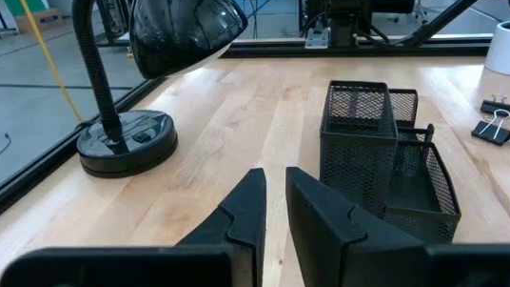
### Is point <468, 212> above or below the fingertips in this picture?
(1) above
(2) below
2

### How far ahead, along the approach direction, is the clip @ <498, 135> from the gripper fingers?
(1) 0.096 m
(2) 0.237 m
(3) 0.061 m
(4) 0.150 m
2

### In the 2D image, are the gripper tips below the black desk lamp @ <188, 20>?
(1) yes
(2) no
1

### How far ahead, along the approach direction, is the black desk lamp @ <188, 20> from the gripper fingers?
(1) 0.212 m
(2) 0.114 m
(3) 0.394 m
1

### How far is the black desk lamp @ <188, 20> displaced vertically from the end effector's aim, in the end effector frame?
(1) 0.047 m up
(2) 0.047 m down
1

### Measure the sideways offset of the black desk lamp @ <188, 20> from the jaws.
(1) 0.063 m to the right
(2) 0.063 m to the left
2

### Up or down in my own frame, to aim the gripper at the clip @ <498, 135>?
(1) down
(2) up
1

